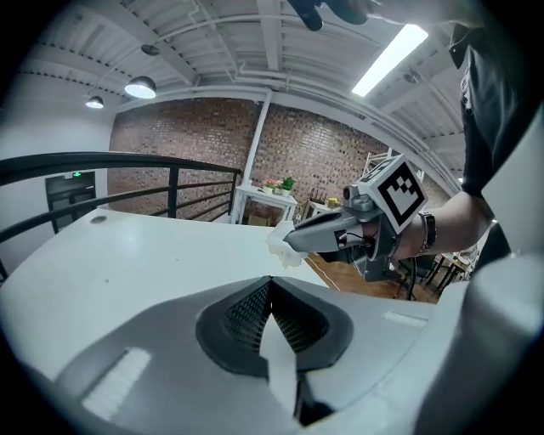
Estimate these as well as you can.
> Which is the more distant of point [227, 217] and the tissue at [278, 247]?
Point [227, 217]
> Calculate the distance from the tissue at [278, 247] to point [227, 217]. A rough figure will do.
7ft
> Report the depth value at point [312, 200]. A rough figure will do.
8ft
